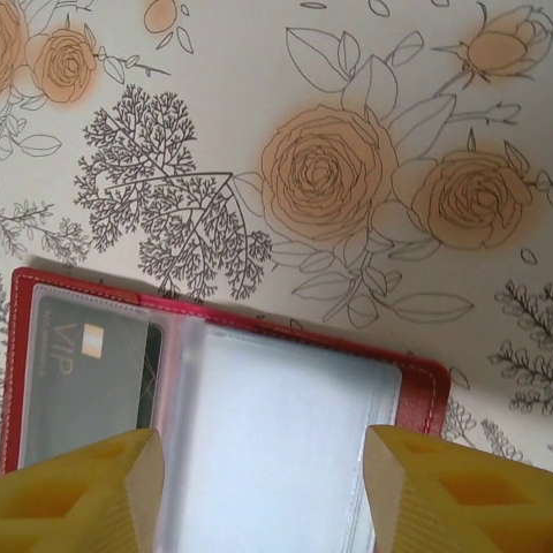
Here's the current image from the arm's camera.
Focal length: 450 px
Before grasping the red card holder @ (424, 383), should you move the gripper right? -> yes
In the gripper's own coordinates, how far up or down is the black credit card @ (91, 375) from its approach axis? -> down by 27mm
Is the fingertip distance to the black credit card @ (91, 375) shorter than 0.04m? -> no
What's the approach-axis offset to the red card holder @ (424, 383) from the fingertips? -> about 31mm
